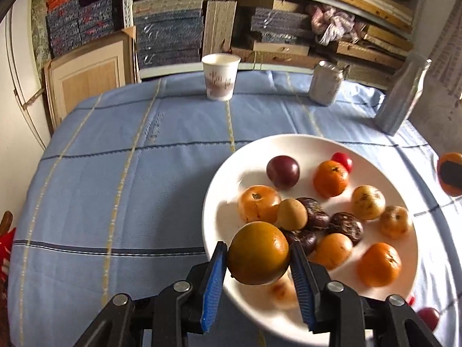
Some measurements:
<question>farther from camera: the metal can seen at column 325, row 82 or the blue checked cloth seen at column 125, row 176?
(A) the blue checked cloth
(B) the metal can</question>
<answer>(B) the metal can</answer>
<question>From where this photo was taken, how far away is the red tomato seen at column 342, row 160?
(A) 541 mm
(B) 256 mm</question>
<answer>(B) 256 mm</answer>
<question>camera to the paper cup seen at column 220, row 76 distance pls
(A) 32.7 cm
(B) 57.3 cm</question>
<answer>(A) 32.7 cm</answer>
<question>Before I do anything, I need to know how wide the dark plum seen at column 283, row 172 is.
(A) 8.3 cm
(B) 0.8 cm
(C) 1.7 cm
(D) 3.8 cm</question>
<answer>(D) 3.8 cm</answer>
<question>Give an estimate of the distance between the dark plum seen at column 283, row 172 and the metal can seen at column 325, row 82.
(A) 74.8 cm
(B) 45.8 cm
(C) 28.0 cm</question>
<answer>(C) 28.0 cm</answer>
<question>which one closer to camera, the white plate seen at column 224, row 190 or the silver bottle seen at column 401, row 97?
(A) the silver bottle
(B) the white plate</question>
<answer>(B) the white plate</answer>
